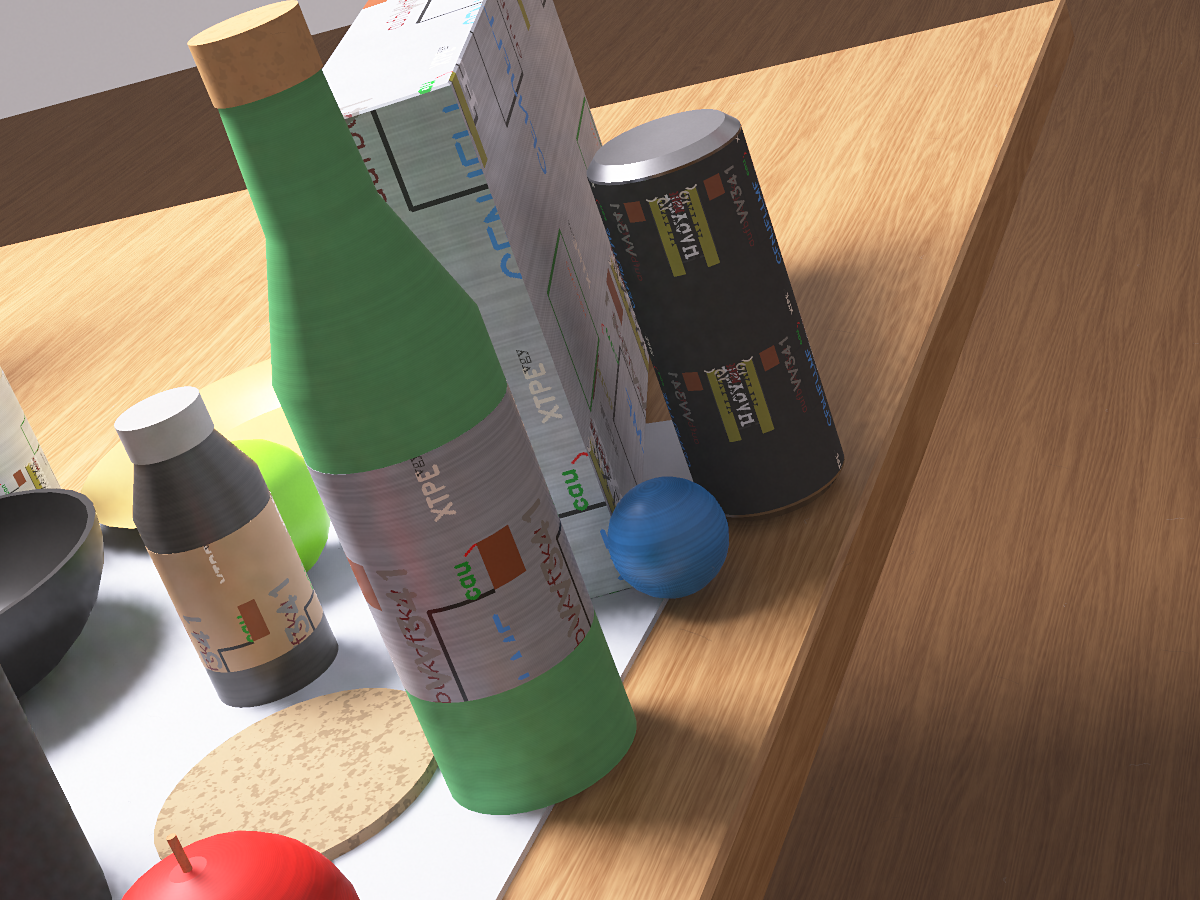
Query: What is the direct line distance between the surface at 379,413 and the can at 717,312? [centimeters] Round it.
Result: 16
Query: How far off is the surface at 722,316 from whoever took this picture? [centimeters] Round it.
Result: 64
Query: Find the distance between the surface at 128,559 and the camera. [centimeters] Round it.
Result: 84
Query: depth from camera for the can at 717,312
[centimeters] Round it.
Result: 64
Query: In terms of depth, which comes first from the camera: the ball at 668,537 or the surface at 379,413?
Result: surface at 379,413
